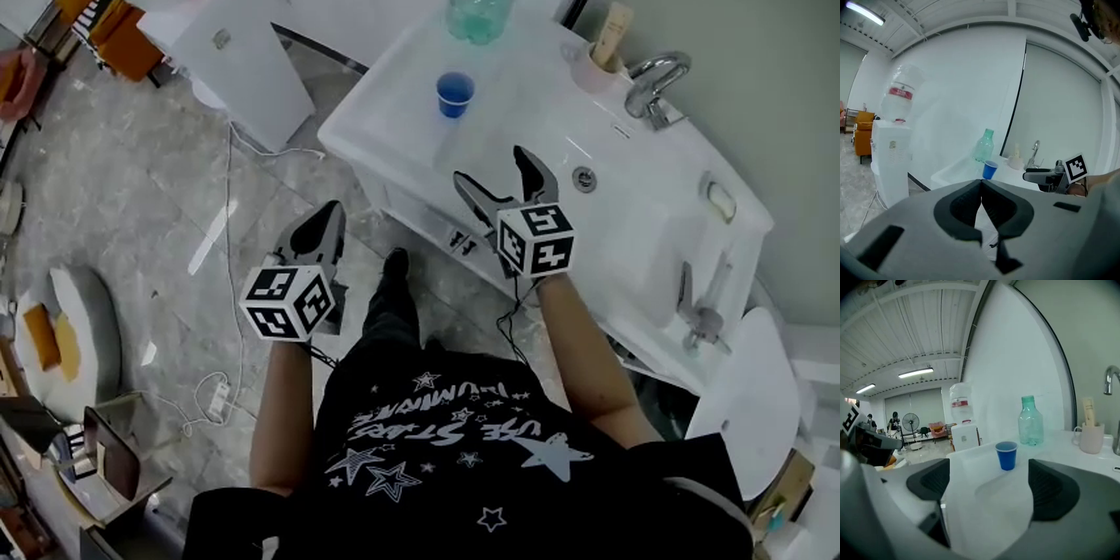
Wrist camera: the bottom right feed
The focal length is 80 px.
Measured from the camera, the farther of the bottle @ (x=1030, y=421) and pixel (x=912, y=457) is pixel (x=912, y=457).
Pixel (x=962, y=445) has a depth from the camera of 89.7cm.
The cup @ (x=1005, y=455) has a depth from the camera of 21.7cm.
